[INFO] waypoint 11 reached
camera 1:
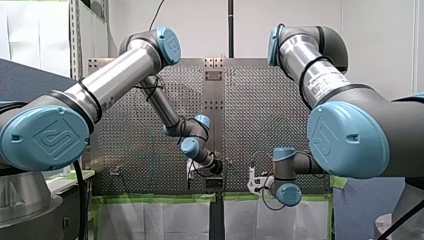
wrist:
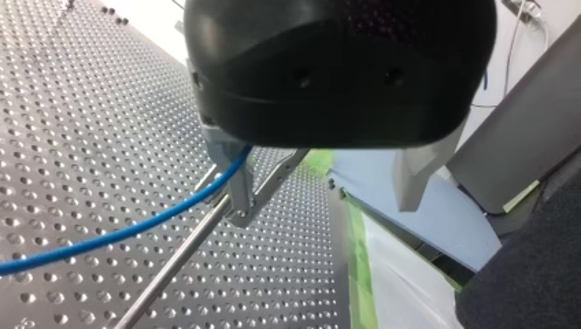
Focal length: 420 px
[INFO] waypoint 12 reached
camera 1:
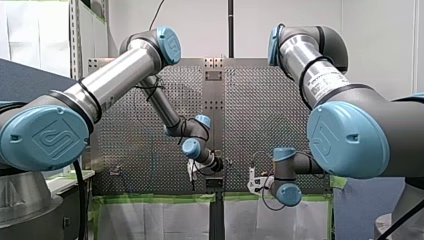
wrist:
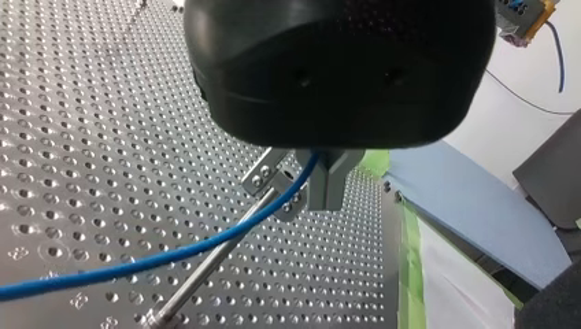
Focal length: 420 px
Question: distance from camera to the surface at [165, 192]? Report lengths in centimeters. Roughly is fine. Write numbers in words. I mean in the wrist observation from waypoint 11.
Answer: thirty-nine centimetres

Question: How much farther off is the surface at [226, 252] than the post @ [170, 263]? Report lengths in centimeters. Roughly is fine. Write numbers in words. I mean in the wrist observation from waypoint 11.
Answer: sixteen centimetres

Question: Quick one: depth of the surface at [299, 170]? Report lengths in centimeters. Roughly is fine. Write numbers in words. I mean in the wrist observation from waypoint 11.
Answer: seventy-seven centimetres

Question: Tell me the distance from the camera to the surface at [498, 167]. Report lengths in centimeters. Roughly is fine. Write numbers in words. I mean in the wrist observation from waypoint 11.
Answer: one hundred thirty-four centimetres

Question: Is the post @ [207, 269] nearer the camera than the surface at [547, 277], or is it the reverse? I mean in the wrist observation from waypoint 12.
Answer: the post @ [207, 269]

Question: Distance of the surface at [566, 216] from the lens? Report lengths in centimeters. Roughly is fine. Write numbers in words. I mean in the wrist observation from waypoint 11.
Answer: seventy-four centimetres

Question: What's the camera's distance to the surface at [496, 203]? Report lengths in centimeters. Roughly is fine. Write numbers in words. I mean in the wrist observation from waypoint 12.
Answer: one hundred eleven centimetres

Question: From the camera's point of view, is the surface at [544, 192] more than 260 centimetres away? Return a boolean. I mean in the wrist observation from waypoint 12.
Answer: false

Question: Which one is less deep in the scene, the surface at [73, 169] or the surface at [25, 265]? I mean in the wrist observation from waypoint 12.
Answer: the surface at [25, 265]

